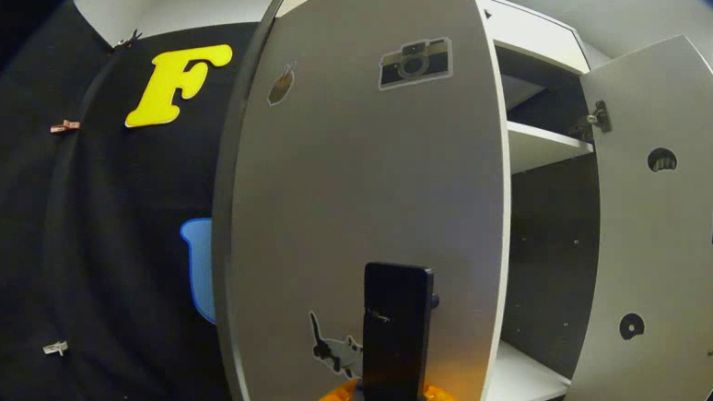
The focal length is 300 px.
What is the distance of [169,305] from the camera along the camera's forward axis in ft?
1.403

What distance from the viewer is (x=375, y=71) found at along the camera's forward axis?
0.525ft

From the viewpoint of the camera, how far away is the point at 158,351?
0.405 m

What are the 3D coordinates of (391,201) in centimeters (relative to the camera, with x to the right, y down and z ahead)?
(1.7, 0.0, 14.1)

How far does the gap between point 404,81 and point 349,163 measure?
61 mm

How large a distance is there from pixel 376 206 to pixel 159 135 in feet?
1.812

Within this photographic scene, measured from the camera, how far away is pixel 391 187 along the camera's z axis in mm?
142

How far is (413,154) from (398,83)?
5.0cm

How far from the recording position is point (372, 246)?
14.1 cm

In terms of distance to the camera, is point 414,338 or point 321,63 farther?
point 321,63

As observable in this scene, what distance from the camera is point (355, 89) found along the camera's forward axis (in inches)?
6.41

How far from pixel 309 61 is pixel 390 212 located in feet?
0.448

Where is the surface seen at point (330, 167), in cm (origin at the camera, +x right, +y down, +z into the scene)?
(-1.4, -2.1, 15.9)

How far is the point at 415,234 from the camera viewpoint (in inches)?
5.23

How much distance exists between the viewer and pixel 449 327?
119mm

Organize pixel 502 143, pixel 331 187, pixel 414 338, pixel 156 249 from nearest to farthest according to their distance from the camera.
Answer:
pixel 414 338 < pixel 502 143 < pixel 331 187 < pixel 156 249

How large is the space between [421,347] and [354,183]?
0.094 m

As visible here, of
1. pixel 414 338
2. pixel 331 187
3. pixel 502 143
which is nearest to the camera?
pixel 414 338

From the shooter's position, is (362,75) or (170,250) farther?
(170,250)

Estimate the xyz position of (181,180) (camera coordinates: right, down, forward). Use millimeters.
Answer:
(-320, -54, 471)

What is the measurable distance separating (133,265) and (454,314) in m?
0.577

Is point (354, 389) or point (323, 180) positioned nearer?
point (354, 389)

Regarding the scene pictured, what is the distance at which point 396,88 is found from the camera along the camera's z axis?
151 mm
